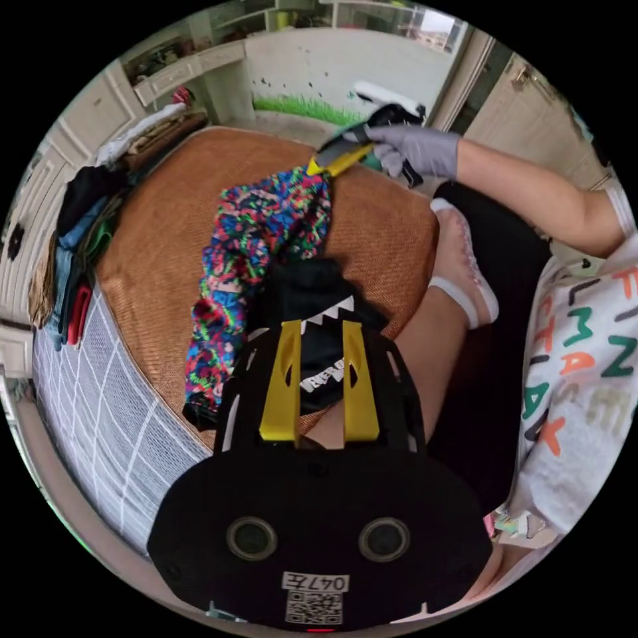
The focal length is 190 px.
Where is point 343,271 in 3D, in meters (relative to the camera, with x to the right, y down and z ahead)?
(0.057, -0.137, 0.468)

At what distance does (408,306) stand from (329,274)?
22.1 cm

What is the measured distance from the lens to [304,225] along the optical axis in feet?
1.530

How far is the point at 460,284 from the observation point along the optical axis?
38.3 cm

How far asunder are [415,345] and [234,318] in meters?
0.393

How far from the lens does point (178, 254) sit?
49.1 centimetres

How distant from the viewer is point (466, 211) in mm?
385

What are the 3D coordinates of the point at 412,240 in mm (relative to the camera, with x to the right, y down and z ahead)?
(265, -244, 475)

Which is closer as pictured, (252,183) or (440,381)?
(440,381)

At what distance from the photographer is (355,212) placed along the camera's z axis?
0.489 metres

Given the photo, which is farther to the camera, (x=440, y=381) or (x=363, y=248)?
(x=363, y=248)

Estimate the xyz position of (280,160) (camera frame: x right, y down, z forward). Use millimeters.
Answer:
(-150, -609, 524)

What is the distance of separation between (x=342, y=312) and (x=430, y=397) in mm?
266

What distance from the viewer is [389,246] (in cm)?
47.6

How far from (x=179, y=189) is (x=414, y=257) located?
3.163 ft

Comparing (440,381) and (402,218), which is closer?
(440,381)

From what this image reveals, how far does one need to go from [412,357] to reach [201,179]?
969mm

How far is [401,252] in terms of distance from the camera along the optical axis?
1.548 feet

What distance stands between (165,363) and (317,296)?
502 mm

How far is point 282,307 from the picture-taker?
1.415 feet

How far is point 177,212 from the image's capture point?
51.5 centimetres
